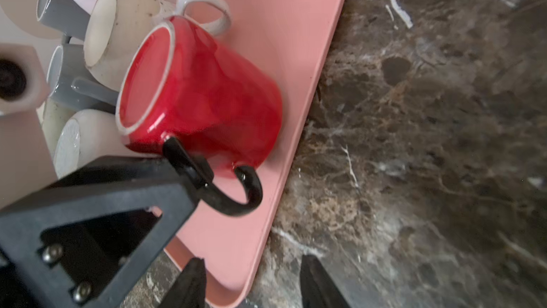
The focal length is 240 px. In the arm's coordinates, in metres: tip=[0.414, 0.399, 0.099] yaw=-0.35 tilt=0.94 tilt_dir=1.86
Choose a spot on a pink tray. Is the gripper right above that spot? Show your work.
Pink tray: at (280, 15)
Where the gripper would land: (328, 238)
Gap right in the picture ≈ -0.024 m
Gap up in the picture ≈ 0.164 m
Picture right, in the arm's axes = (cos(yaw), sin(yaw)) = (cos(-0.35), sin(-0.35)) = (0.939, -0.343)
Picture up, in the arm's axes = (-sin(yaw), cos(yaw)) = (0.343, 0.939)
Move = gap right × picture right + gap up × picture up = -0.024 × (0.939, -0.343) + 0.164 × (0.343, 0.939) = (0.034, 0.162) m
Target = tip + move = (0.414, 0.399) + (0.034, 0.162) = (0.448, 0.561) m
Distance to move = √(0.034² + 0.162²) = 0.166 m
Lined up (within 0.02 m)? 0.166 ≥ 0.02, so no
